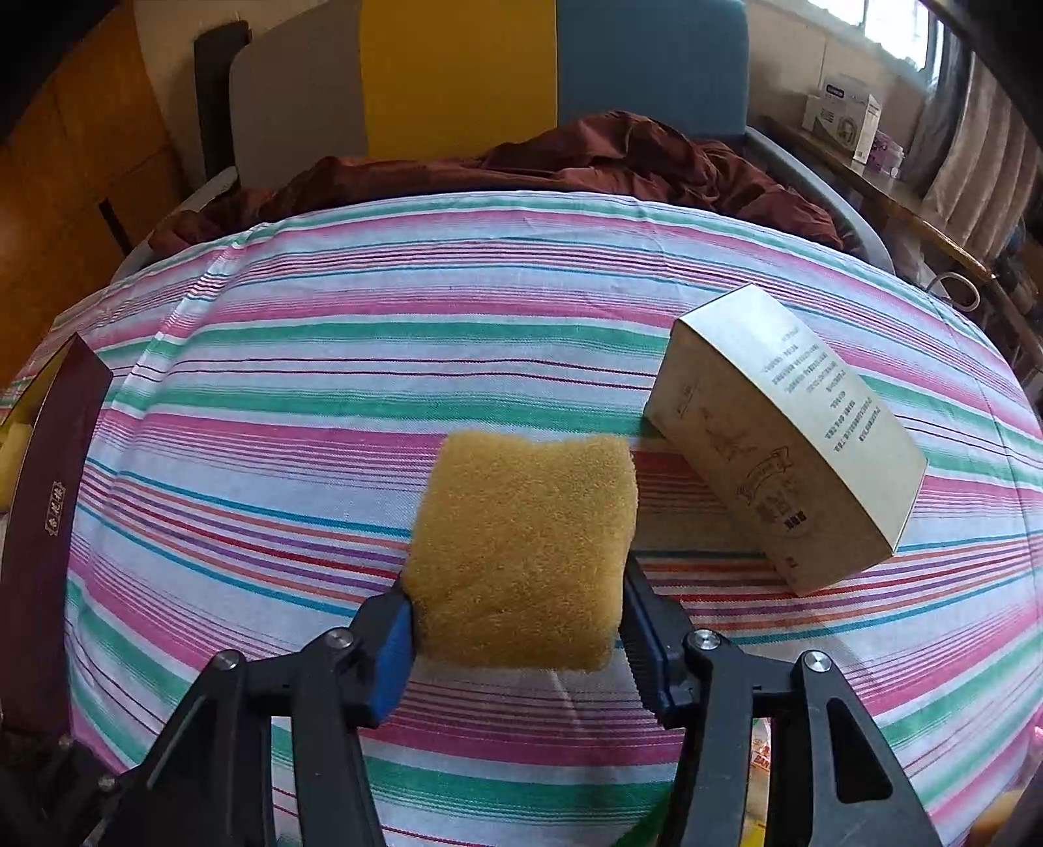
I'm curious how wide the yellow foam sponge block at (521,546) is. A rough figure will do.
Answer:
Around 2in, I'd say.
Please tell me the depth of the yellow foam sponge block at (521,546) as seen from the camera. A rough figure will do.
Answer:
Maybe 4in.
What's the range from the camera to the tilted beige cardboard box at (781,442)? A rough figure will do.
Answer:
Approximately 4in.
